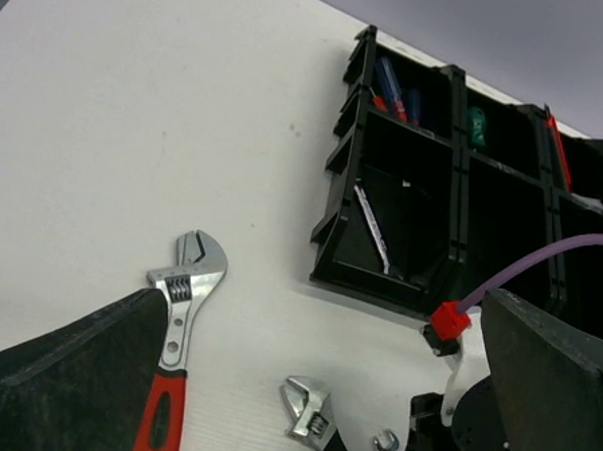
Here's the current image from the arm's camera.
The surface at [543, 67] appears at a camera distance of 72.5 centimeters.
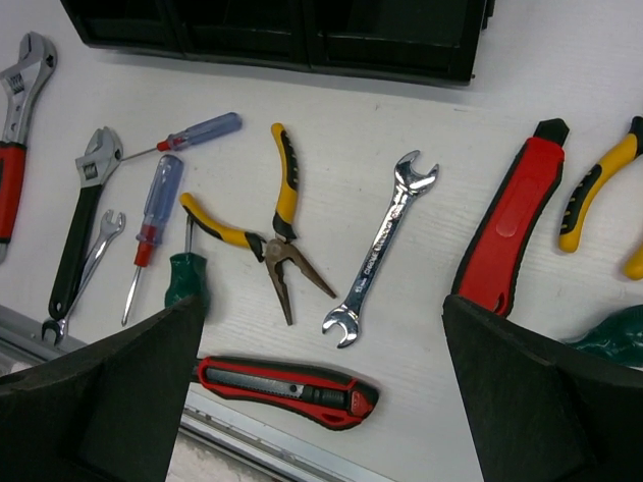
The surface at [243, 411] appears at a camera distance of 32.2 centimeters.
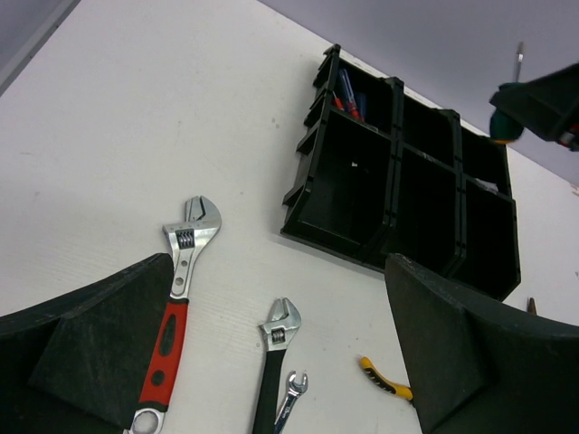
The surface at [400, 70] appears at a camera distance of 68.1 centimeters.
